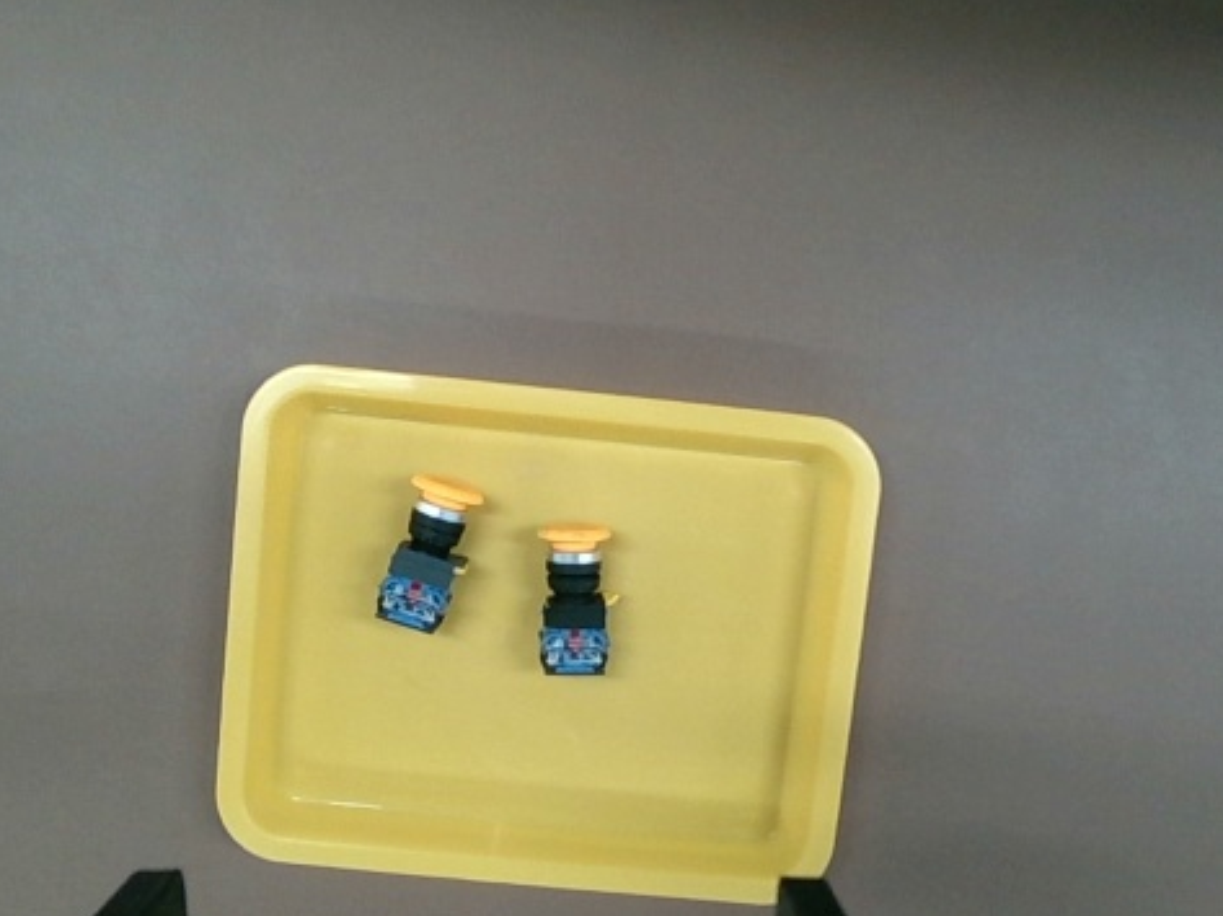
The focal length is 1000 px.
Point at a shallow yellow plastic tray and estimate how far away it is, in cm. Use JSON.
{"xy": [383, 746], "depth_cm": 55.9}
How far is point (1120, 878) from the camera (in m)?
0.574
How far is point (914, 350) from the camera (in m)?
0.547
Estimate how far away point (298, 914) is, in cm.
56.6
